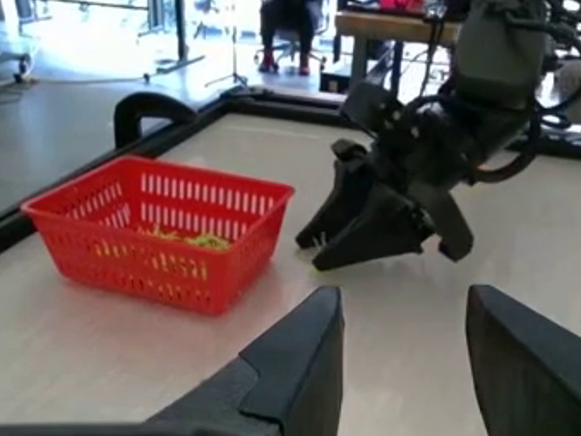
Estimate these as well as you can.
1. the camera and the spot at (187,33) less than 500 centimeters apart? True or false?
True.
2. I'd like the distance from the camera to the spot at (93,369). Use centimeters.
32.2
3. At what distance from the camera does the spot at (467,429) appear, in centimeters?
28.3
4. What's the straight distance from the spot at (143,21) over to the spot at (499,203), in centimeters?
355.9
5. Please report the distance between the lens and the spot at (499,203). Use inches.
21.3
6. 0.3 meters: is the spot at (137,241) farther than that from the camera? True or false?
True.
